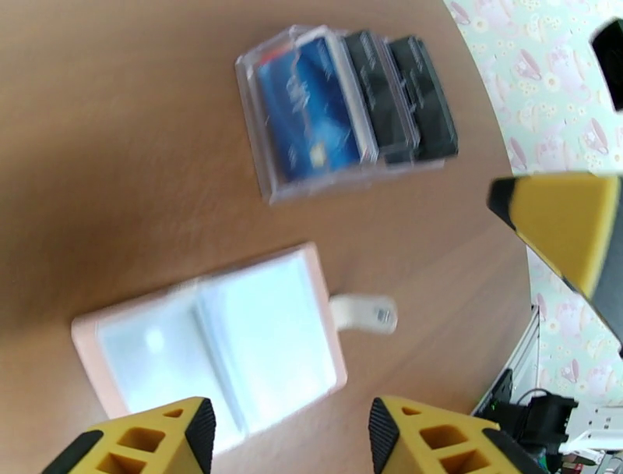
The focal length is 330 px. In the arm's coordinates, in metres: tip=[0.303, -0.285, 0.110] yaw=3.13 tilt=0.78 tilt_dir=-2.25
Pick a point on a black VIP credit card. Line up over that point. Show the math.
Black VIP credit card: at (431, 112)
Where the gripper would land: (207, 347)
Offset right in the picture ≈ 0.122 m
Offset up in the picture ≈ 0.150 m
Picture right, in the arm's axes = (cos(yaw), sin(yaw)) = (cos(3.13), sin(3.13)) = (-1.000, 0.012)
Picture up, in the arm's axes = (-sin(yaw), cos(yaw)) = (-0.012, -1.000)
Move = offset right × picture right + offset up × picture up = 0.122 × (-1.000, 0.012) + 0.150 × (-0.012, -1.000) = (-0.124, -0.149) m
Target = tip + move = (0.303, -0.285) + (-0.124, -0.149) = (0.179, -0.434) m
Length of the move = √((-0.124)² + (-0.149)²) = 0.194 m
Lined up before moving (within 0.02 m)? 0.194 ≥ 0.02, so no
